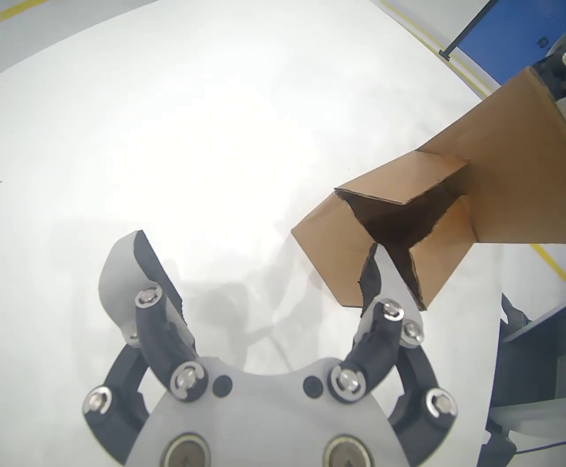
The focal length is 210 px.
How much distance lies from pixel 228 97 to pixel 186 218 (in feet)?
0.463

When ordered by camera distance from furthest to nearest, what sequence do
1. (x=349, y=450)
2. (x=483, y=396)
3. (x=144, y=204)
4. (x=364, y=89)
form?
(x=364, y=89)
(x=483, y=396)
(x=144, y=204)
(x=349, y=450)

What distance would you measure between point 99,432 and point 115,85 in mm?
244

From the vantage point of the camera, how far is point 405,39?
431mm

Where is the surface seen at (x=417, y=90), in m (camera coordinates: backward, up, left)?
(-0.361, 0.264, -0.264)

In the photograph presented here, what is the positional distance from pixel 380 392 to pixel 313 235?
0.145 meters

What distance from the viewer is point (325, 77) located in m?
0.281

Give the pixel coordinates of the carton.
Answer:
[442, 207]

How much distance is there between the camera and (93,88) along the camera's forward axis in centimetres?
16.9

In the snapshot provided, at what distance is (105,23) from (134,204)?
0.698 ft

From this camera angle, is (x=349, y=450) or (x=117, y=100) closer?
(x=349, y=450)

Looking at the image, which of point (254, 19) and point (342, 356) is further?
point (254, 19)

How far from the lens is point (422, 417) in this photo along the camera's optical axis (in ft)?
0.178

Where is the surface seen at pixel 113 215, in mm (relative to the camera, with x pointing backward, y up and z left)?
(-146, 16, 111)

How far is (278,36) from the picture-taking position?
0.278 meters

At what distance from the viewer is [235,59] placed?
0.770ft

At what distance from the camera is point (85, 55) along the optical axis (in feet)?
0.577

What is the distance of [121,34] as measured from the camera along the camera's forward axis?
196 mm
